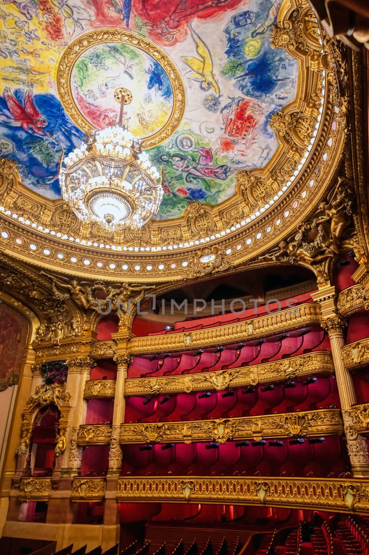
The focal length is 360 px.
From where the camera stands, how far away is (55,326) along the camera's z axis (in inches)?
580

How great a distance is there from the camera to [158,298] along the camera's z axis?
52.0 feet

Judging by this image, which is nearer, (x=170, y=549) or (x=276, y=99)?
(x=170, y=549)

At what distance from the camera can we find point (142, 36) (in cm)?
1070

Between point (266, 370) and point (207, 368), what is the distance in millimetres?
2593

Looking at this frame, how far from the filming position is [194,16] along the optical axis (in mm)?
9891

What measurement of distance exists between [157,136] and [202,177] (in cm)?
208

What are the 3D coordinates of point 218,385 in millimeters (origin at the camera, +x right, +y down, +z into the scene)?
(1139, 3608, 11822)

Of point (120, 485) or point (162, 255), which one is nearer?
point (120, 485)

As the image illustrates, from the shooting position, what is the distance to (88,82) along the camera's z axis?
11.6 metres

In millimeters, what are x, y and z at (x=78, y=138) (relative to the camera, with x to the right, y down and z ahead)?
(-3600, -4668, 12879)

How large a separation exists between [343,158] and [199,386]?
8050 millimetres

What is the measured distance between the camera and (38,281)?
13.5m

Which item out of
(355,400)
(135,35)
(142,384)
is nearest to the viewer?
(355,400)

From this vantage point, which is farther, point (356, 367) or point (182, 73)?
point (182, 73)

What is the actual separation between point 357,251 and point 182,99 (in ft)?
23.2

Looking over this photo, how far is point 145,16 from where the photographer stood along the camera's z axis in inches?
403

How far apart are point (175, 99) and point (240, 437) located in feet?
34.7

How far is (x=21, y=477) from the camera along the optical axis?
476 inches

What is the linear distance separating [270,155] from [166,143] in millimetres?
3570

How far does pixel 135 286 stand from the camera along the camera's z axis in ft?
47.0

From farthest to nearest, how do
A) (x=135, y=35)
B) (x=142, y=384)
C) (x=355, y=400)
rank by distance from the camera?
(x=142, y=384) > (x=135, y=35) > (x=355, y=400)

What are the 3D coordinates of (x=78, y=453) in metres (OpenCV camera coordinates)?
(-3.65, 6.11, 12.30)
